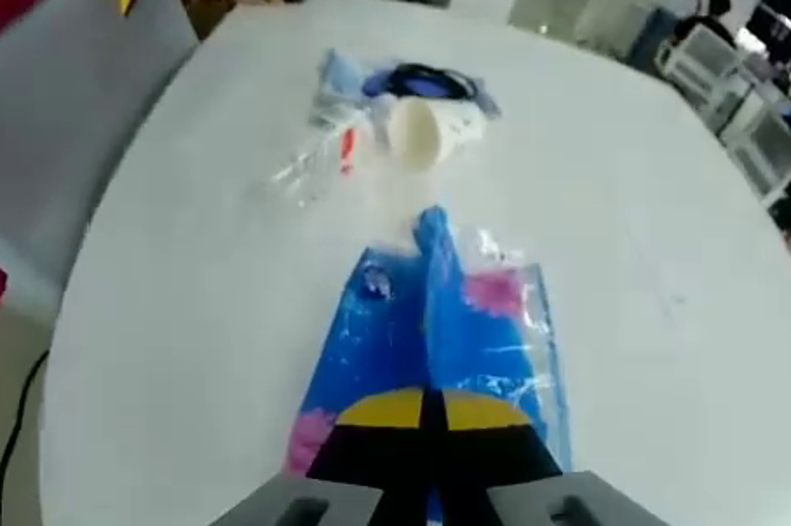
Q: Tell me the actual length of the white paper cup at pixel (425, 129).
Options: 6.7 centimetres | 9.7 centimetres | 4.7 centimetres | 13.8 centimetres
A: 9.7 centimetres
Q: Along the viewing direction, how far away is the white paper cup at pixel (425, 129)?
Options: 32.6 centimetres | 45.9 centimetres
A: 32.6 centimetres
